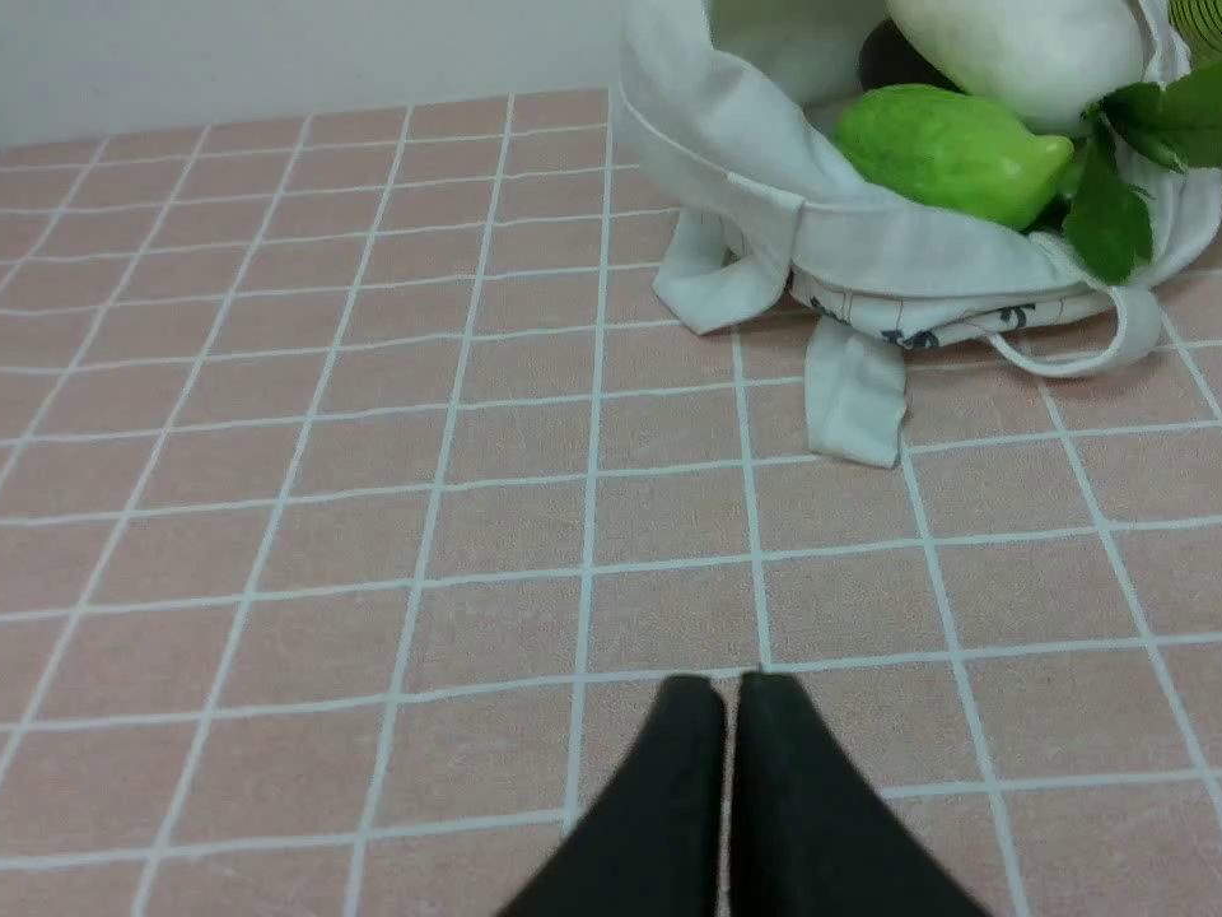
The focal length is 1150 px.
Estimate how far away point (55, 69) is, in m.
0.532
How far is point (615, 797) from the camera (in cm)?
8.9
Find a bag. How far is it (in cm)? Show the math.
Pixel: (918, 278)
Endpoints: (612, 105), (1120, 365)
Size in the image = √((1120 − 612)² + (365 − 105)²) = 571 px
Physical size ≈ 17.6 cm
Distance = focal length × physical size ÷ size in the image = 1150 × 17.6 ÷ 571 = 35.4 cm
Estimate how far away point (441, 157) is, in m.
0.512
